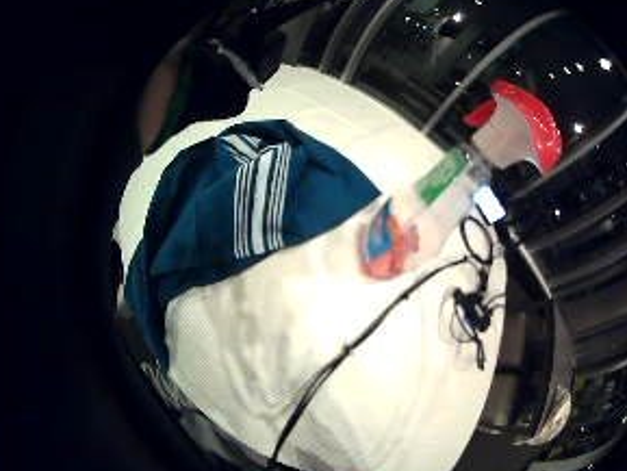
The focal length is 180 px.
Question: So how far away from us is the point at x=278, y=131 in this picture? (Unit: millimetres)
Answer: Maybe 332mm.

Question: How far away from the viewer does the point at x=315, y=170 sit? (Unit: millimetres)
Answer: 347mm.

Question: Is the gap between the camera and the point at x=296, y=300 smaller than 100mm?
Answer: No

Question: I'd like the distance from the camera to the point at x=328, y=228. (Unit: millimetres)
Answer: I'd estimate 289mm.

Question: How far does the camera sit from the point at x=272, y=265? (Unit: millimetres)
Answer: Depth: 257mm.

Question: Say the depth of the point at x=293, y=248. (Unit: millimetres)
Answer: Close to 273mm.

Question: Check whether the distance from the camera to the point at x=231, y=228 exceeds 100mm.
Answer: Yes

